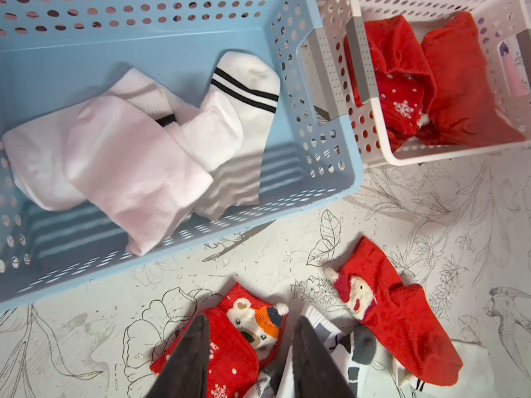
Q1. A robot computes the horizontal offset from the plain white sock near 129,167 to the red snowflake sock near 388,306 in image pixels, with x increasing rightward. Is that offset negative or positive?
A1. positive

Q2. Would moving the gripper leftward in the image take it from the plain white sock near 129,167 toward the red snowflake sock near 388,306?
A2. no

